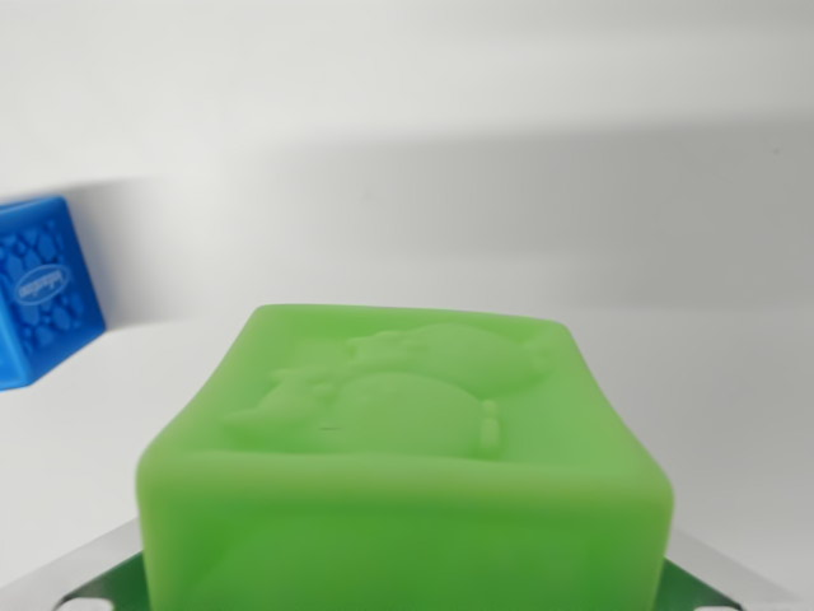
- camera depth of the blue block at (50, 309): 21.9cm
